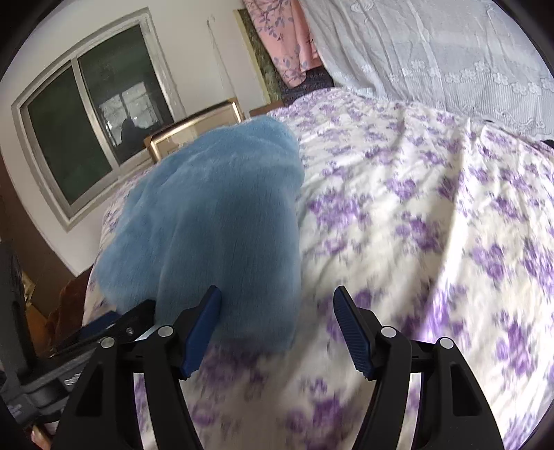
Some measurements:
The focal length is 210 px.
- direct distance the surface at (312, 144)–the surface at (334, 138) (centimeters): 5
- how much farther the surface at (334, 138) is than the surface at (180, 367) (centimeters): 34
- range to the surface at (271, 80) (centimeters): 119
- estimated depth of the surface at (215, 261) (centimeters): 12
